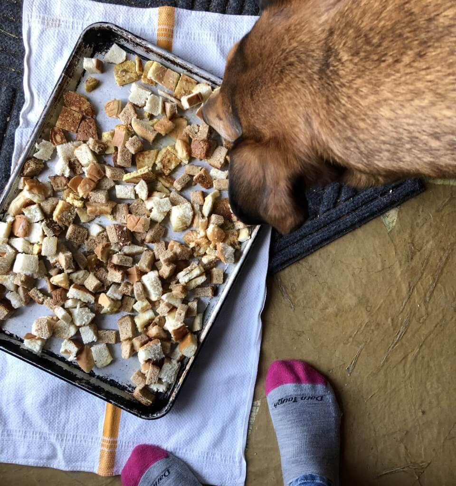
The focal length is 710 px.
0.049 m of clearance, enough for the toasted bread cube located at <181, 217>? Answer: Yes.
